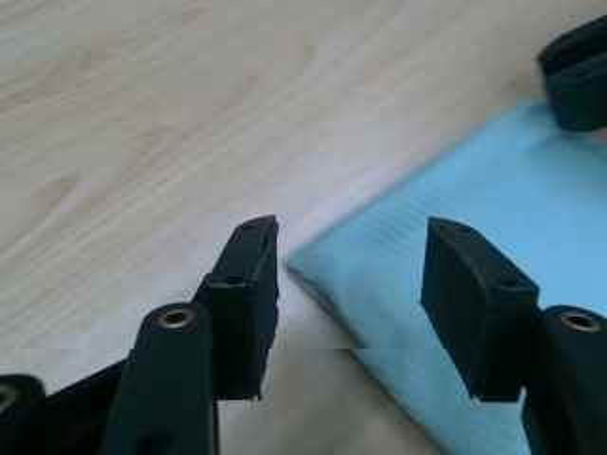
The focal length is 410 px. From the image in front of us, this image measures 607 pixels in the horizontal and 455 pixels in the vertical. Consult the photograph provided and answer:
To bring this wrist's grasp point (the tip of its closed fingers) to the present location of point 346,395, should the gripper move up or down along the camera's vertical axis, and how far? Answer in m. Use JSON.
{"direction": "down", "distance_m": 0.039}

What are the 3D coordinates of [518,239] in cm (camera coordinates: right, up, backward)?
(7.2, -0.4, -13.6)

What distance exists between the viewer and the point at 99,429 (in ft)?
0.203

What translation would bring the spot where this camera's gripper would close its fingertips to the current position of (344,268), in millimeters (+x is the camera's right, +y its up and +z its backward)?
(1, -5, -16)

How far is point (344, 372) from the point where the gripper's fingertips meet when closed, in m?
0.034

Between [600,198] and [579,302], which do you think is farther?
[600,198]

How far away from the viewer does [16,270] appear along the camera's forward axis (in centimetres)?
13.3

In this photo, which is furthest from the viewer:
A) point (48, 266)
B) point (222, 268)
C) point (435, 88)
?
point (435, 88)

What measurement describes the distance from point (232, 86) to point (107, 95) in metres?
0.053

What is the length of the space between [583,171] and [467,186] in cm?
4.9

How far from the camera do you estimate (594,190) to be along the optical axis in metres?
0.147

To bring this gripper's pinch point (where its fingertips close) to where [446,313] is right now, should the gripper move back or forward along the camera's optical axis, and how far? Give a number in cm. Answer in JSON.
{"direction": "back", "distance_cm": 2.7}

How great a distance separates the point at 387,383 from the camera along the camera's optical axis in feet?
0.369

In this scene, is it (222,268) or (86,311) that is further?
(86,311)

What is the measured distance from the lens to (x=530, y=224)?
140 mm

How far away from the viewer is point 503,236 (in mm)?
134

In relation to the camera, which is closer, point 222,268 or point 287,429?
point 222,268

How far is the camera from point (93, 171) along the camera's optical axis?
0.154 metres

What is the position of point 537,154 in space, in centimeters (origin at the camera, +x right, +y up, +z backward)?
(8.9, 2.8, -15.4)

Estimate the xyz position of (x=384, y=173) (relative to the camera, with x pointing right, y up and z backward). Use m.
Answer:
(0.030, 0.020, -0.153)

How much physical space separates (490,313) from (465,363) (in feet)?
0.045

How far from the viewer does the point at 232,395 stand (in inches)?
2.99

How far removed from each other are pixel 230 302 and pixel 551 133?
147 millimetres

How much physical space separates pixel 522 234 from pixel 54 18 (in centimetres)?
23.4

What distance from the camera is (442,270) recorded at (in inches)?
3.44

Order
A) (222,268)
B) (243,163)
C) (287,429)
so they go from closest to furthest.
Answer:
(222,268) < (287,429) < (243,163)

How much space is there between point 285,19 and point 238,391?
0.605 feet
